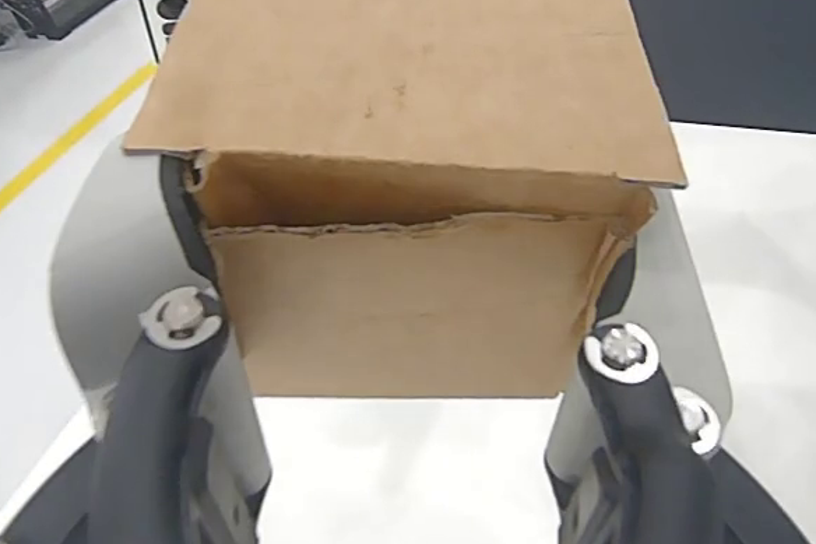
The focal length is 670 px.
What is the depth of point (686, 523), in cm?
6.8
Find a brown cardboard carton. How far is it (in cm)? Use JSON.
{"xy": [417, 108], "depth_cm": 10.5}
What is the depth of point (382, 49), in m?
0.11
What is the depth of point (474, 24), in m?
0.12
